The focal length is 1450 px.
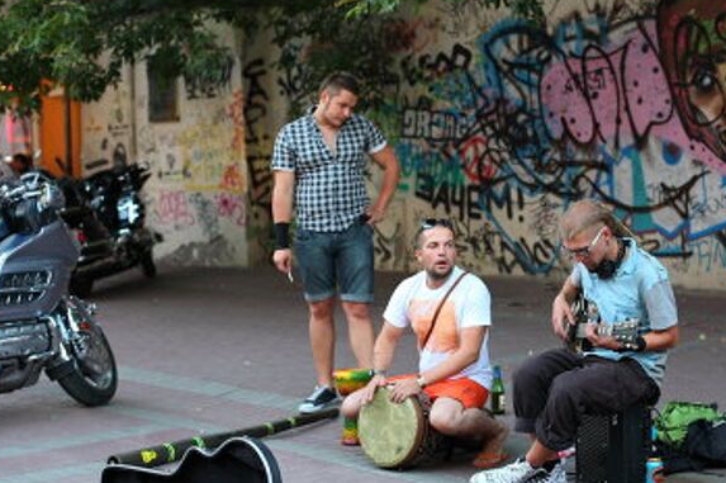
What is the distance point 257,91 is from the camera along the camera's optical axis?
17.3 metres

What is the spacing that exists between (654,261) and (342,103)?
8.59ft

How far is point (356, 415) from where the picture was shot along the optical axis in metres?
7.35

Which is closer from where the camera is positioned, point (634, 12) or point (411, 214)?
point (634, 12)

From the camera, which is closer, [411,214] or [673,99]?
[673,99]

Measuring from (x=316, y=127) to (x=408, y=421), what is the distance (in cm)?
234

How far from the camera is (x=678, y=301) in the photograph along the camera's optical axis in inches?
509

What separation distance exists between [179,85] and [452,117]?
4440mm

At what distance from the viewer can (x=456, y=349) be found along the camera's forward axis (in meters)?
6.95

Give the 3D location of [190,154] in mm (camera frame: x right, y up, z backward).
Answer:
(-2144, 1087, -18070)

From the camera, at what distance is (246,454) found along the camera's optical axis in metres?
5.49

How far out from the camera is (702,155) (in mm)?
13053

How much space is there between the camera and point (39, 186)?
8.45m

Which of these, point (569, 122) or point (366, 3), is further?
point (569, 122)

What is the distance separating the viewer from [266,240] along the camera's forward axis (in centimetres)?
1742

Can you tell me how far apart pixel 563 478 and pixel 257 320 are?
21.8 feet

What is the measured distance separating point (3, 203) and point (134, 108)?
419 inches

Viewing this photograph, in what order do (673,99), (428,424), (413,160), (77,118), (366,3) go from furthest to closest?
(77,118), (413,160), (673,99), (366,3), (428,424)

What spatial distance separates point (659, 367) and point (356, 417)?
1734 millimetres

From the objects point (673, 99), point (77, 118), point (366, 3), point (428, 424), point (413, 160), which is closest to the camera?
point (428, 424)

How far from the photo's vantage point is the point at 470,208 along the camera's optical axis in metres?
15.2

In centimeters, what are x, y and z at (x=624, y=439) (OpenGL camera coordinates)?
(114, -86, -628)

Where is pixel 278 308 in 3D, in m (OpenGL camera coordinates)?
(-0.79, -0.63, -13.55)
